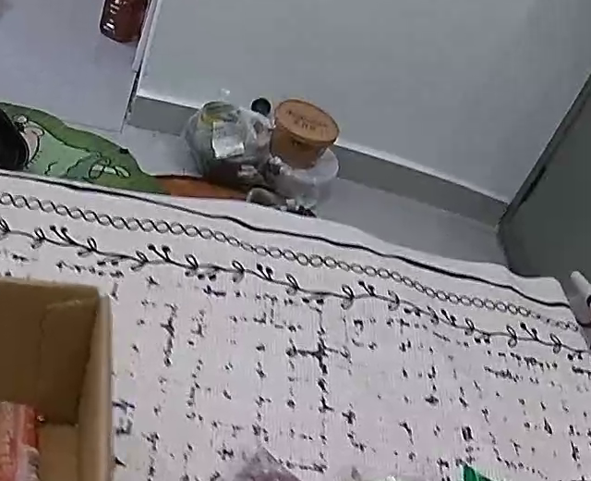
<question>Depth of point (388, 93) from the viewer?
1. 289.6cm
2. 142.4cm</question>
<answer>2</answer>
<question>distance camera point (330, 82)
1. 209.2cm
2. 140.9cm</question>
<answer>2</answer>
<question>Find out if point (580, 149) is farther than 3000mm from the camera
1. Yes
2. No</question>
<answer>2</answer>
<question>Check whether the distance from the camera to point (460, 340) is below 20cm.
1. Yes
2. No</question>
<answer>2</answer>
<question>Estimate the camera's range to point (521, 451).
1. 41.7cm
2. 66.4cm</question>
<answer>1</answer>
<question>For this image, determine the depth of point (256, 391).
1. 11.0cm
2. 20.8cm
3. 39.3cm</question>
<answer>3</answer>
